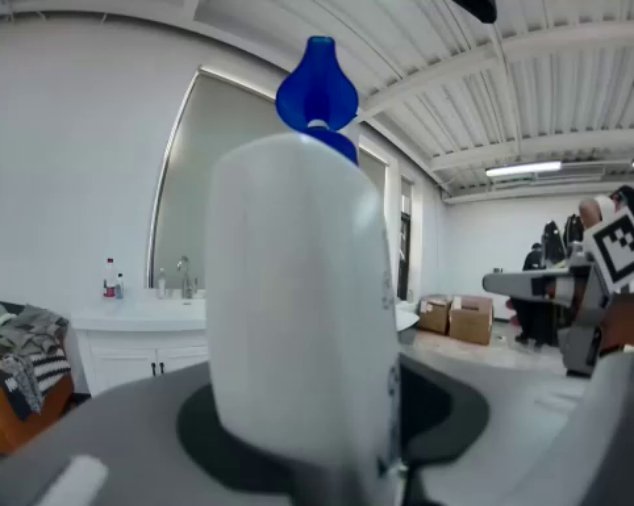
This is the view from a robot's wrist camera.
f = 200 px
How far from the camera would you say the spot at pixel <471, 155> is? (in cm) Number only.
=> 230.7
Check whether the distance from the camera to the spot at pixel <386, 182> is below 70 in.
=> no
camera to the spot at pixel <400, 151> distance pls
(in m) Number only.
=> 2.574
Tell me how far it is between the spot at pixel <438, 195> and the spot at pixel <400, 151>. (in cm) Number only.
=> 153.3
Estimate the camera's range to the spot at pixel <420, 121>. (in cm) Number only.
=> 204.4
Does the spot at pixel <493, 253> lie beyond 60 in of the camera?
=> yes
